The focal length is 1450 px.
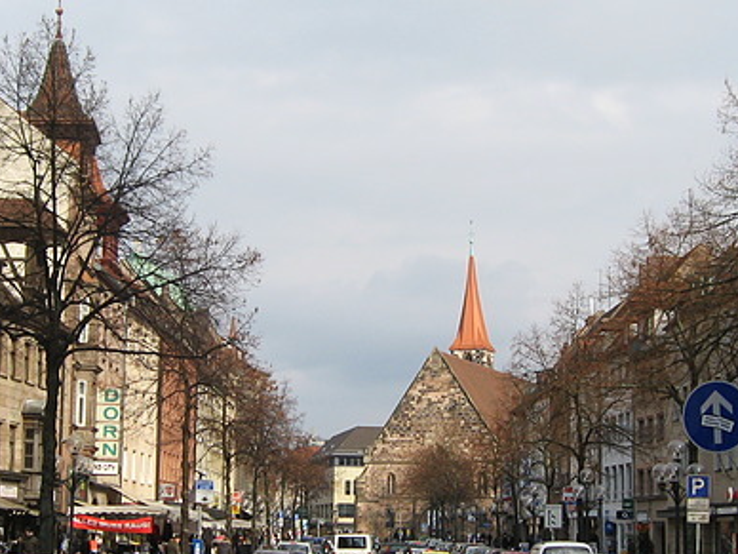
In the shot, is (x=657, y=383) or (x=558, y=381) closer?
(x=657, y=383)

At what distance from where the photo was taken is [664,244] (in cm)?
3816

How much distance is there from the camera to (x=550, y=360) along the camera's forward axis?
2477 inches

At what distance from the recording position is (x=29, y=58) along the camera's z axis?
31.6 meters

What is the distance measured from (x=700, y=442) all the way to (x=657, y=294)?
1811 cm

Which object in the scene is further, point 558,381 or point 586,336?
point 558,381

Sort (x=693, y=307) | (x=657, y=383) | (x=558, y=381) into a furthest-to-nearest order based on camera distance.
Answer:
(x=558, y=381) → (x=657, y=383) → (x=693, y=307)

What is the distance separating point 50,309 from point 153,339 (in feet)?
35.6

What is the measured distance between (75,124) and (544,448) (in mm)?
42150

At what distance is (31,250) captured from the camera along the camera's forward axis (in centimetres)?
3280

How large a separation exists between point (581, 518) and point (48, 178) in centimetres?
3575

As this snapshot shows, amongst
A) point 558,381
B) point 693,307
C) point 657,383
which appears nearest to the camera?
point 693,307

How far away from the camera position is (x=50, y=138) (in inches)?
1262

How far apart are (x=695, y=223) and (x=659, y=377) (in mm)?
9069

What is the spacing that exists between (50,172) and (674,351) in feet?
49.8

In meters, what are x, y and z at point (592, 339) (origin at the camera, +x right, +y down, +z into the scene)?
(6.26, 1.76, 40.69)

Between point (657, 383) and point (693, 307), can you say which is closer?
point (693, 307)

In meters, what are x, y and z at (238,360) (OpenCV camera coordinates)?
(-3.62, 2.33, 40.20)

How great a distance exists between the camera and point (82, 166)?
32090 millimetres

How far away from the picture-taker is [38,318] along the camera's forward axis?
34.3 m

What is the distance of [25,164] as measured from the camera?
54275 mm

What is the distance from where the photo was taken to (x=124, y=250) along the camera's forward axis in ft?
104

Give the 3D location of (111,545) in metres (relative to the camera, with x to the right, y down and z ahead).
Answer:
(-9.69, 10.08, 54.19)
